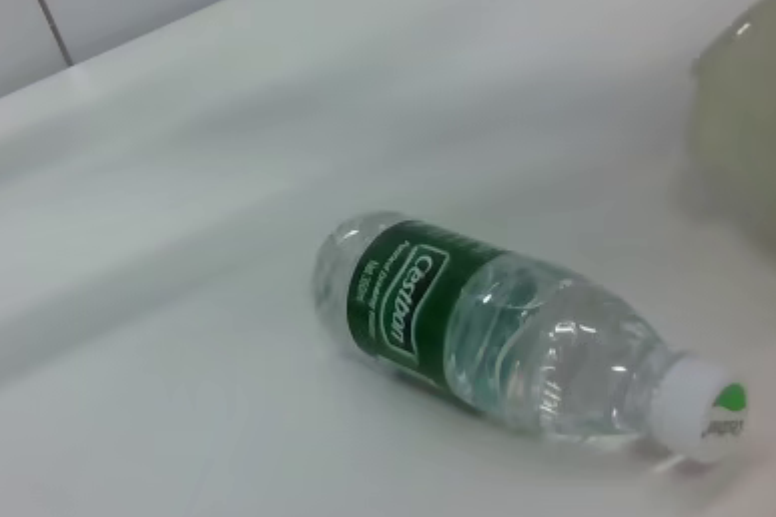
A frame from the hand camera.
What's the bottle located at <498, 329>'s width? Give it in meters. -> 0.061 meters
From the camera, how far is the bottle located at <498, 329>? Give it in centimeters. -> 43.3 centimeters
